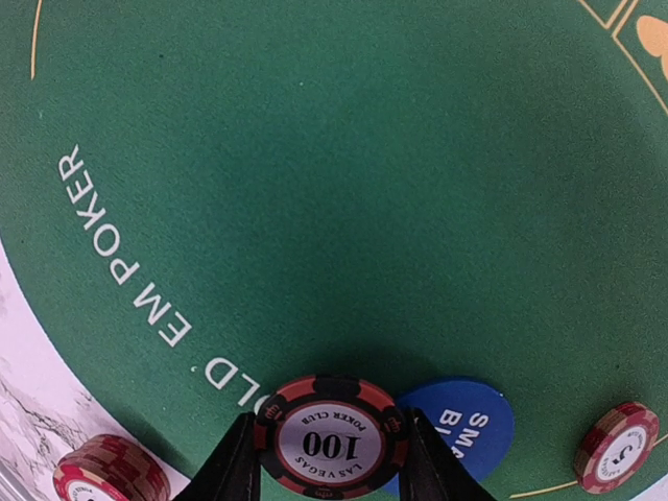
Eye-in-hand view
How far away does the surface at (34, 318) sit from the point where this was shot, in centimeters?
10cm.
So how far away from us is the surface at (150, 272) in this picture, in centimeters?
10cm.
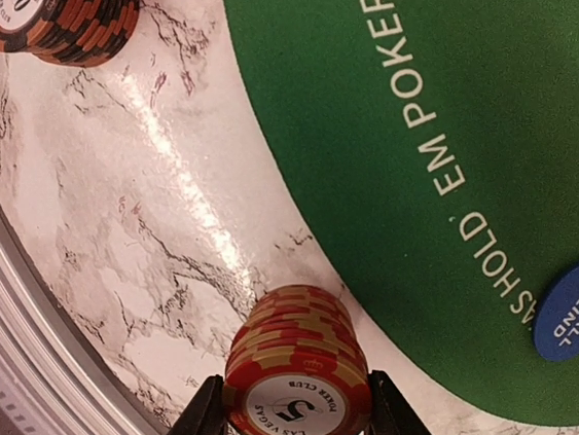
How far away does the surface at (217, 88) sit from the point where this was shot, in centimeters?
11cm.
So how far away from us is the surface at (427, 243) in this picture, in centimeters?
11cm.
